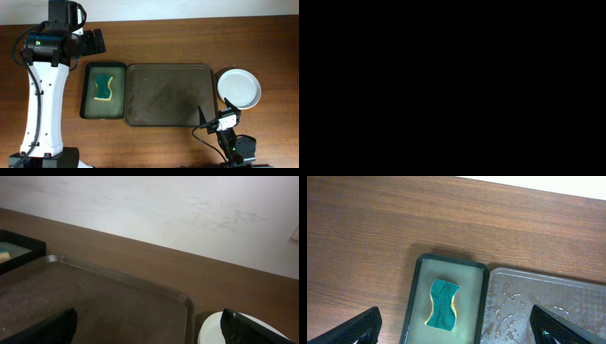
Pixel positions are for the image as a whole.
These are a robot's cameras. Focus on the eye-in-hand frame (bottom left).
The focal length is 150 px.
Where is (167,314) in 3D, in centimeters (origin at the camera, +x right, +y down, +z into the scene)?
(3.9, 11.4, 31.5)

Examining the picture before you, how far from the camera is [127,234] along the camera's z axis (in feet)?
2.170

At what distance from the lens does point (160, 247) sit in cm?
63.0

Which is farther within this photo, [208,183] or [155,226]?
[155,226]

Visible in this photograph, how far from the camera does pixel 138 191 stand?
572mm

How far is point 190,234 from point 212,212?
0.362ft

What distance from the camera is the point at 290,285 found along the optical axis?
21.25 inches

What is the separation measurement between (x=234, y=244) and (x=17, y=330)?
66.0 cm

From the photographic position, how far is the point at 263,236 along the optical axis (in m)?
0.547

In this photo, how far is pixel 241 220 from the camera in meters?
0.539

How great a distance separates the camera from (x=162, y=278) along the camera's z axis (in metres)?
0.437

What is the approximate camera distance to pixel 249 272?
1.866 ft

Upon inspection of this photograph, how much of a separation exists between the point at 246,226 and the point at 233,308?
329mm

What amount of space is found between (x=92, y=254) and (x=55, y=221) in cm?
35.6

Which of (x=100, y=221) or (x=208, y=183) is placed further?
(x=100, y=221)

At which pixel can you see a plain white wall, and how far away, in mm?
[163,209], 580 mm

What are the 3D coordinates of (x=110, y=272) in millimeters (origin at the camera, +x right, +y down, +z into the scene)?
(-98, 36, 401)

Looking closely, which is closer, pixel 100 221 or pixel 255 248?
pixel 255 248
